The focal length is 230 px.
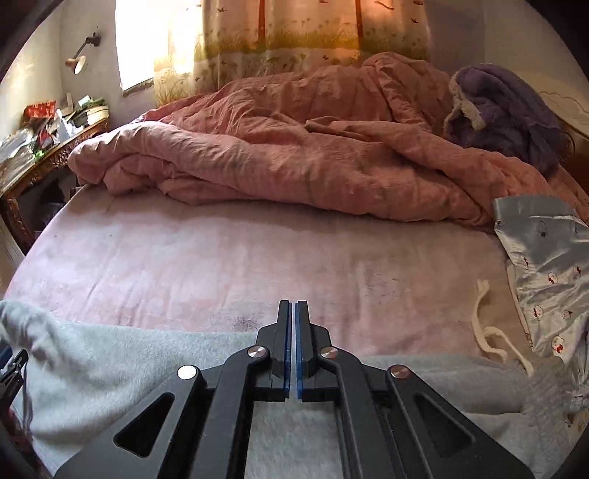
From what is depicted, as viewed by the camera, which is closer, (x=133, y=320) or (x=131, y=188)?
(x=133, y=320)

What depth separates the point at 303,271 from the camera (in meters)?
0.26

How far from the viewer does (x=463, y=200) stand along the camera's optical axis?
0.964 feet

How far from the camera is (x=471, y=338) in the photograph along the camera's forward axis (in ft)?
0.58

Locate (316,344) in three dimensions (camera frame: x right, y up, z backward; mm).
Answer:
(9, -40, -88)

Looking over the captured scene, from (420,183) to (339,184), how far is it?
0.462ft

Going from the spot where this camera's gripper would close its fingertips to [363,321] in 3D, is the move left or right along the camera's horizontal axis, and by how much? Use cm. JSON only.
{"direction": "right", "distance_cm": 6.8}

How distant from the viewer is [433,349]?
0.582ft

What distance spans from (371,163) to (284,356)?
0.34 meters

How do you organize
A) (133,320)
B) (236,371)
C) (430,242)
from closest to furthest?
(236,371) → (133,320) → (430,242)

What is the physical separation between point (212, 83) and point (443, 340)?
129.8cm

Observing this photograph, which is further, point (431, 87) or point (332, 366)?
point (431, 87)

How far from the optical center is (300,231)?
12.38 inches

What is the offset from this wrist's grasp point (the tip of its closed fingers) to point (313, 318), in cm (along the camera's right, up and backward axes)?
(1.8, -3.3, -9.0)

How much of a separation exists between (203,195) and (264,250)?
170 millimetres

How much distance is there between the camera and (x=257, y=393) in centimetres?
6.5

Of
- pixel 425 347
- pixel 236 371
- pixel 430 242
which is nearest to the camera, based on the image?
pixel 236 371

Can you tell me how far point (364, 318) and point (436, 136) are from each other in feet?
1.09

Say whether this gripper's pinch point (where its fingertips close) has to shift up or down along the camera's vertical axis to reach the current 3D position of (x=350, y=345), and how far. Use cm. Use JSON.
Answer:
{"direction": "down", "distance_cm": 5.5}

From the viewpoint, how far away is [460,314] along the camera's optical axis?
0.20 meters

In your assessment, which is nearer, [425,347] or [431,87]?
[425,347]

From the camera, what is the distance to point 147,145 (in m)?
0.35

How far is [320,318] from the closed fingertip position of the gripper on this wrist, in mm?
99

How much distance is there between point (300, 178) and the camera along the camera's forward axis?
11.96 inches

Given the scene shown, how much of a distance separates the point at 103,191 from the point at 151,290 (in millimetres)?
496

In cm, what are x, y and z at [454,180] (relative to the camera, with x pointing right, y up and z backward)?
(27.1, 11.5, -30.1)

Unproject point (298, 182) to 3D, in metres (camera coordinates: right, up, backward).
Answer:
(0.005, 0.092, -0.306)
